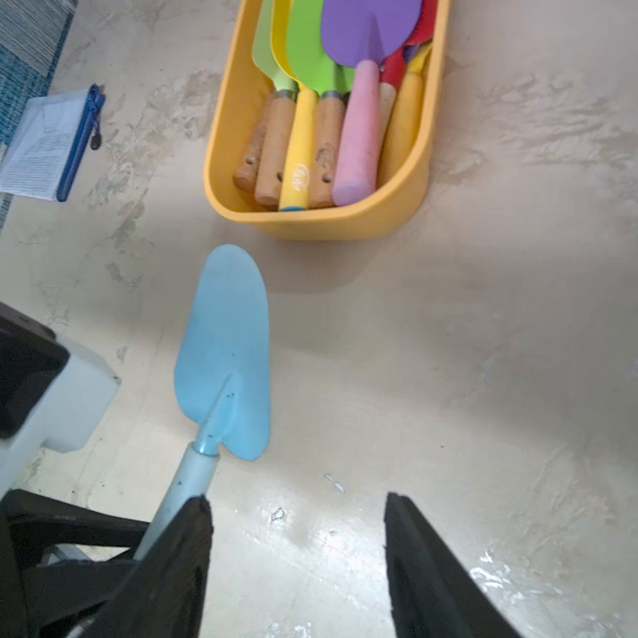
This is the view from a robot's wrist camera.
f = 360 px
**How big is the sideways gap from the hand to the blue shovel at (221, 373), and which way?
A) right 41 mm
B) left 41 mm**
B

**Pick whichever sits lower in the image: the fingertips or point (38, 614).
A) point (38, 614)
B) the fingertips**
A

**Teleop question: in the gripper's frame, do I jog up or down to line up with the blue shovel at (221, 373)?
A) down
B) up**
A

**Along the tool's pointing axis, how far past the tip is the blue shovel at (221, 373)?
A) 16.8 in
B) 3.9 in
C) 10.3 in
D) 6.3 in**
B

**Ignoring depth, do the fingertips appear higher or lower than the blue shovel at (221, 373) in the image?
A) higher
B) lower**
B

